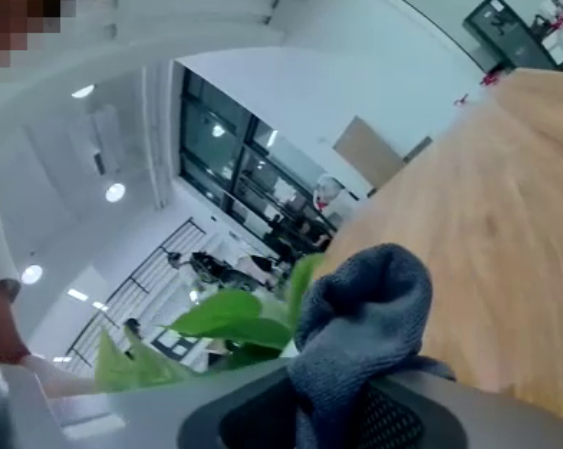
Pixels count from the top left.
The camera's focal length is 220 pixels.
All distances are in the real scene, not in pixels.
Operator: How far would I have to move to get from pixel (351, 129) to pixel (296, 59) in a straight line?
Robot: ~126.1cm
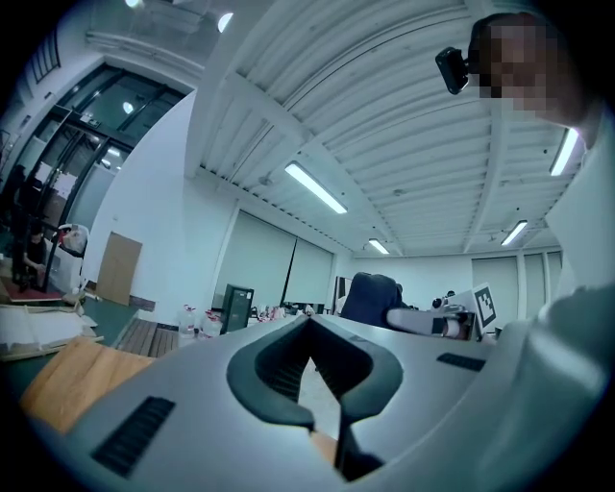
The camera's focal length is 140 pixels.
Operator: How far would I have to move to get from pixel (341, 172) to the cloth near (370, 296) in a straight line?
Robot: ~205.8cm
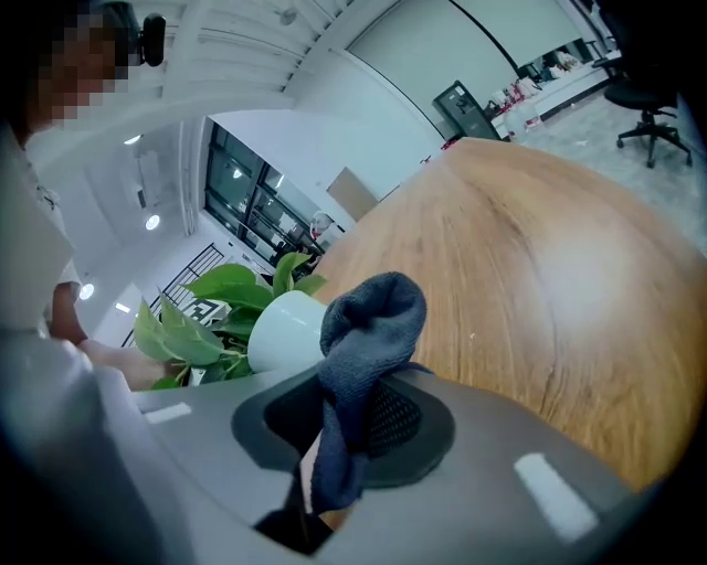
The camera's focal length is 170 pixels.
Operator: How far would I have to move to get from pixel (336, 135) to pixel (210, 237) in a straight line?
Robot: ~641.4cm
